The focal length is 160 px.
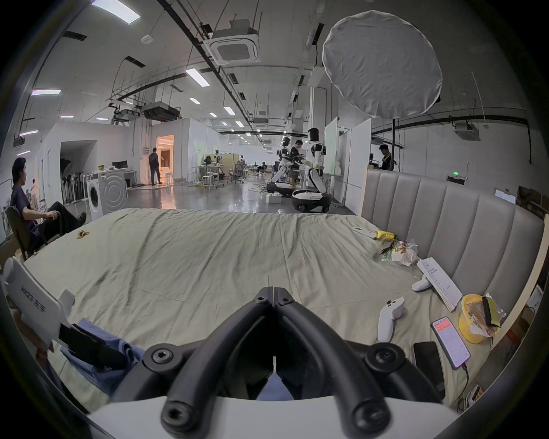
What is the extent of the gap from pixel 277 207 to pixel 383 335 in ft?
9.931

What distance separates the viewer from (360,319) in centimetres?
29.5

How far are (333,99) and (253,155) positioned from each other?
4100 millimetres

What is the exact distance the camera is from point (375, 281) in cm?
41.7

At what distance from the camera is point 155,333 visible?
21.5 centimetres

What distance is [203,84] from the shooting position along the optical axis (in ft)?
11.461

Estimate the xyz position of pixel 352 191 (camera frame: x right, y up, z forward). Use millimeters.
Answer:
(1554, 563, 2995)

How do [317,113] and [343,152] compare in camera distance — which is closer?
[343,152]

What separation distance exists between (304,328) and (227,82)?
291.13 inches

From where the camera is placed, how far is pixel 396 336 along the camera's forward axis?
0.226m

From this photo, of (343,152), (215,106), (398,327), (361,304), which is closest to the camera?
(398,327)

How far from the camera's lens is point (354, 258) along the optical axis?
54.8 centimetres

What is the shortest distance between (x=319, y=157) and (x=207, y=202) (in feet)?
8.591

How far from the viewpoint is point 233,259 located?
0.519 meters

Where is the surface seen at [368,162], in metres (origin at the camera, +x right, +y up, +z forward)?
(1.513, 0.934, 2.255)

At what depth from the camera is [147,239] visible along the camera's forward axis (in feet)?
1.863

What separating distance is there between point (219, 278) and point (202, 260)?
0.113 metres

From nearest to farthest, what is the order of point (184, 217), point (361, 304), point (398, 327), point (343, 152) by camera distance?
point (398, 327) → point (361, 304) → point (184, 217) → point (343, 152)

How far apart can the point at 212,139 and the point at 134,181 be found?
4.082 m

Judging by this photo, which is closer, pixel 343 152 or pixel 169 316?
pixel 169 316

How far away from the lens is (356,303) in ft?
1.127

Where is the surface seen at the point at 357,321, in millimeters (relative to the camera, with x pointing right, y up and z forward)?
(187, -230, 290)
